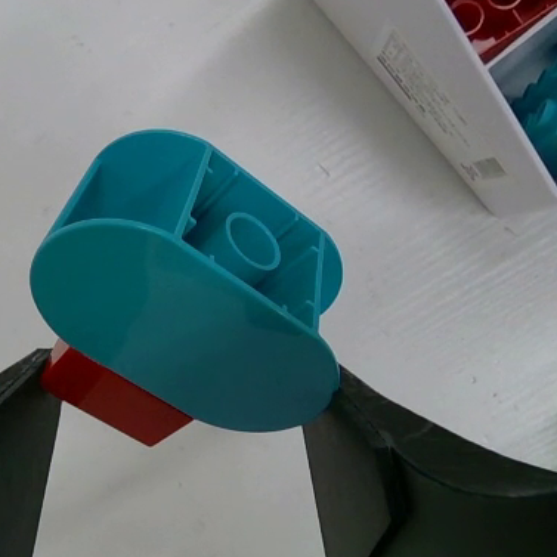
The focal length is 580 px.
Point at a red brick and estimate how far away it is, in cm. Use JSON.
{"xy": [111, 396], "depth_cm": 12.7}
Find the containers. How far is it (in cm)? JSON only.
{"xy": [417, 90], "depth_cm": 21.1}
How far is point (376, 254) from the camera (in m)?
0.250
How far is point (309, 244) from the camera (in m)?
0.119
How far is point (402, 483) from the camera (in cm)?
7.4
